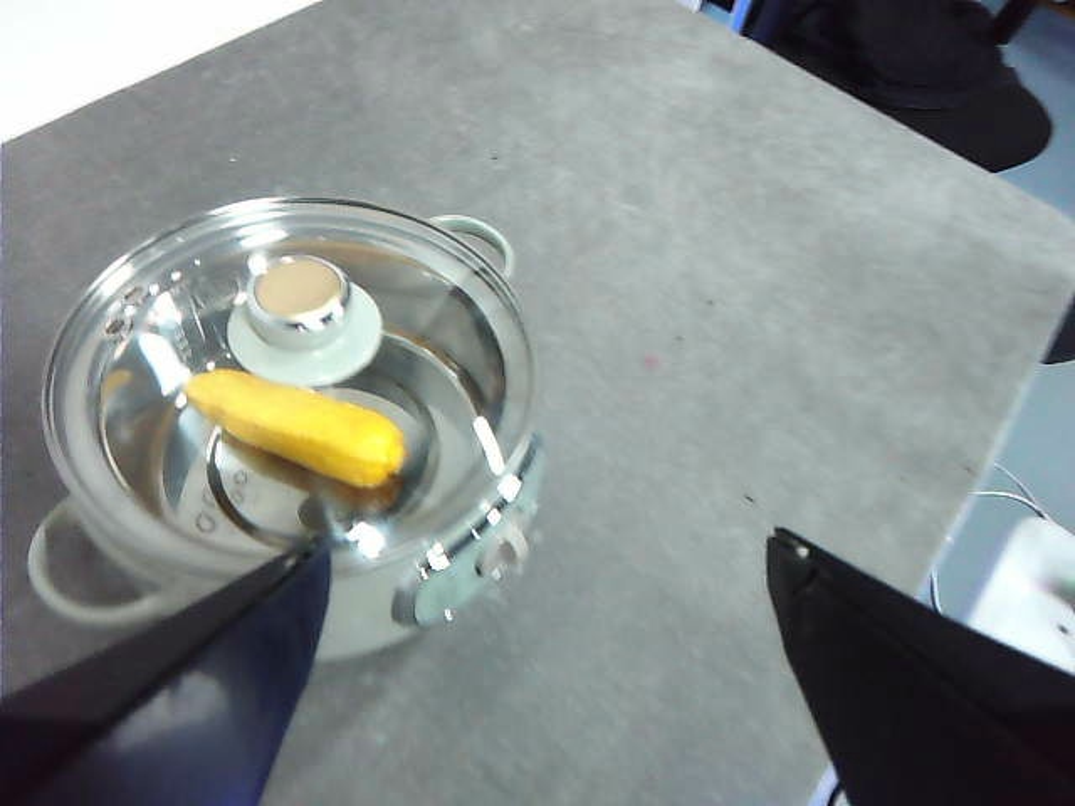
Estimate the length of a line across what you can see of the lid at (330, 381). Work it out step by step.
True span ≈ 23.7 cm
Edges: (45, 394), (531, 372)
Span in pixels = √((531 − 45)² + (394 − 372)²) = 486 px
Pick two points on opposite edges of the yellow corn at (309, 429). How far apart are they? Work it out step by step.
True span ≈ 13.0 cm
Edges: (185, 388), (403, 461)
Span in pixels = √((403 − 185)² + (461 − 388)²) = 230 px
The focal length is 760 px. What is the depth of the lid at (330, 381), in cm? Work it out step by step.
Distance from the camera = focal length × true span ÷ span in pixels = 760 × 23.7 ÷ 486 = 37.1 cm
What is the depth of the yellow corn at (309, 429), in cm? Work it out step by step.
Distance from the camera = focal length × true span ÷ span in pixels = 760 × 13.0 ÷ 230 = 43.0 cm
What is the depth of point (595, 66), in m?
0.811
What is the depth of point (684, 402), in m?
0.584
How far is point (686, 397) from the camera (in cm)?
58.7
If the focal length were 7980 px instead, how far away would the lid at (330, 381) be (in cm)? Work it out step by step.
Distance from the camera = focal length × true span ÷ span in pixels = 7980 × 23.7 ÷ 486 = 389.1 cm
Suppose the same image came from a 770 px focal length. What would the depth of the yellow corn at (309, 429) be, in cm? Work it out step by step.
Distance from the camera = focal length × true span ÷ span in pixels = 770 × 13.0 ÷ 230 = 43.5 cm
